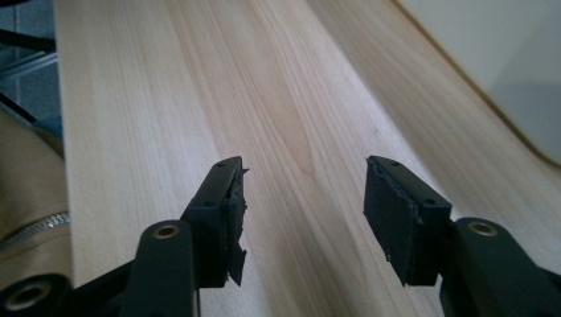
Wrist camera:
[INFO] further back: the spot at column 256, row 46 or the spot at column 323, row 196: the spot at column 256, row 46
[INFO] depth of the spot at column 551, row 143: 117 mm
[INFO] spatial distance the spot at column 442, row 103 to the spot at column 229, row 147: 110 mm
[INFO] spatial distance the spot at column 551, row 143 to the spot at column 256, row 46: 152 mm
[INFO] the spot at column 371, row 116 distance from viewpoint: 146 mm
